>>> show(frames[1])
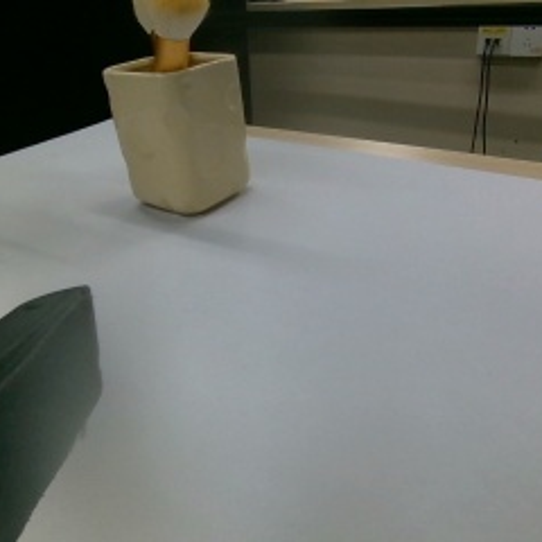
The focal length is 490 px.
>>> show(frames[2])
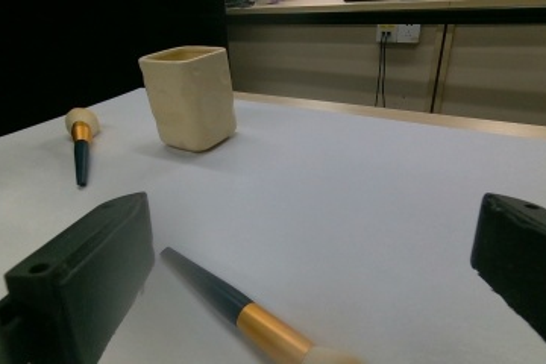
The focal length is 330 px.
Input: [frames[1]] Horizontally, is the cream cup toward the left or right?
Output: left
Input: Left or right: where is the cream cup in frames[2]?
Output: left
